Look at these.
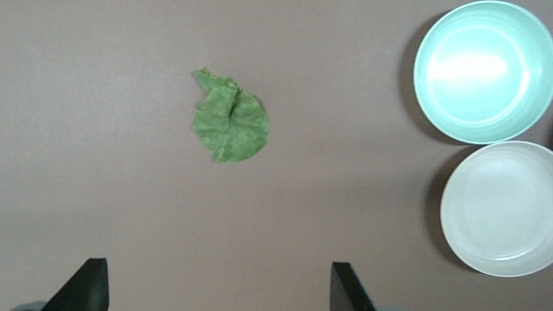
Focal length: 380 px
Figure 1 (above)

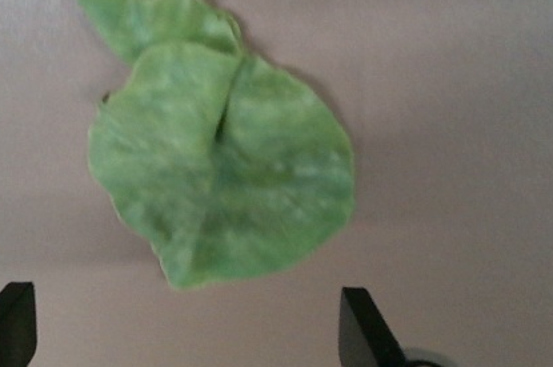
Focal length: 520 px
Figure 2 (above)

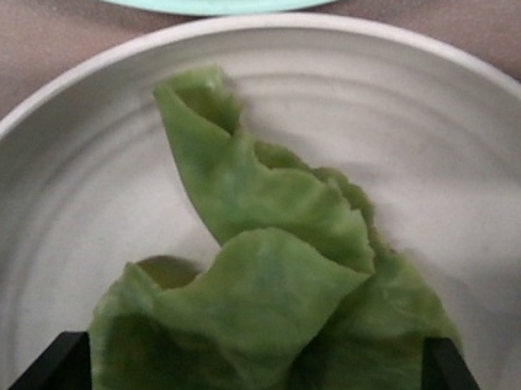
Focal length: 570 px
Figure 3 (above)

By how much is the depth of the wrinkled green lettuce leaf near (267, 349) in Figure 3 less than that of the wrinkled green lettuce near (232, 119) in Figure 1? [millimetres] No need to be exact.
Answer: 409 millimetres
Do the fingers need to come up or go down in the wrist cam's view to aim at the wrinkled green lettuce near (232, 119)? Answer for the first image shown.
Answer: Up
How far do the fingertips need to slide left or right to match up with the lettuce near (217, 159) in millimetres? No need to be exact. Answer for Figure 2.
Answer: 9 millimetres to the right
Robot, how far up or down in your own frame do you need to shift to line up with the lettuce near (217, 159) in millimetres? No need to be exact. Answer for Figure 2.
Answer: 41 millimetres up
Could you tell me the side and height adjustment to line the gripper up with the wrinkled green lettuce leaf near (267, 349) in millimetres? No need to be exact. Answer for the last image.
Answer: 4 millimetres to the right and 15 millimetres up
